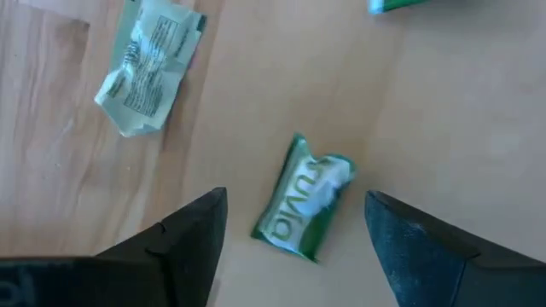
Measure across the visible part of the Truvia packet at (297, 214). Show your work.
Actual span ≈ 4.5 cm
Opposite edges: (282, 249), (324, 155)
Span in the image = sqrt((324 - 282)^2 + (249 - 155)^2) = 103 px
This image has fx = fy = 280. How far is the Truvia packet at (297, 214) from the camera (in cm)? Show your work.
Distance from the camera = focal length * actual span / span in the image = 280 * 4.5 / 103 = 12.2 cm
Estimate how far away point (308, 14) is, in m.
0.111
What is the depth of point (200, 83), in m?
0.118
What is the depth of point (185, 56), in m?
0.117
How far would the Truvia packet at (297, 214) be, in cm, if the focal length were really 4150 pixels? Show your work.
Distance from the camera = focal length * actual span / span in the image = 4150 * 4.5 / 103 = 181.3 cm
